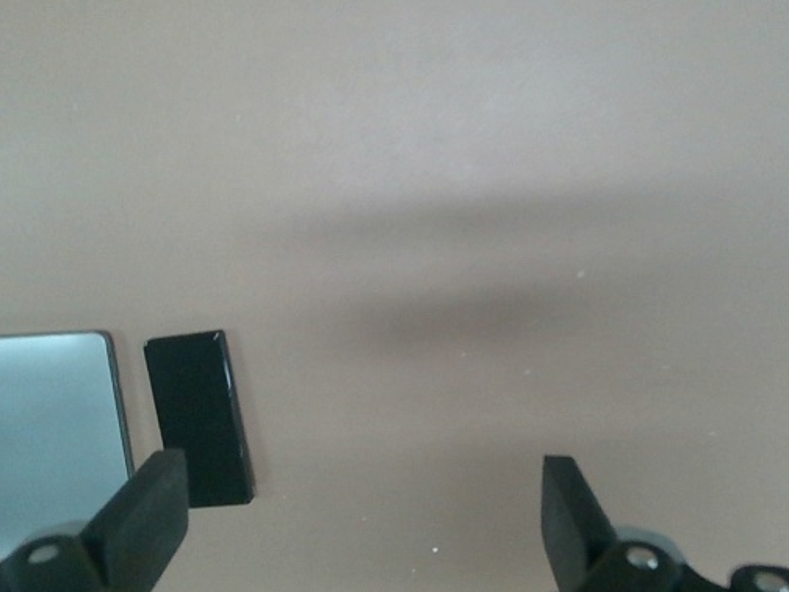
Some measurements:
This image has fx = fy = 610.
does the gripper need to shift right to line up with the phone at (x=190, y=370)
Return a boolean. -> False
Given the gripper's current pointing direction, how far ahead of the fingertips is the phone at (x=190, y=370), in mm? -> The approach-axis offset between the TCP and the phone at (x=190, y=370) is 351 millimetres.
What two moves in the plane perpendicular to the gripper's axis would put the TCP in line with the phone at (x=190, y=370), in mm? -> To center the phone at (x=190, y=370) on the tool axis, the gripper moves 176 millimetres to the left and 87 millimetres down.
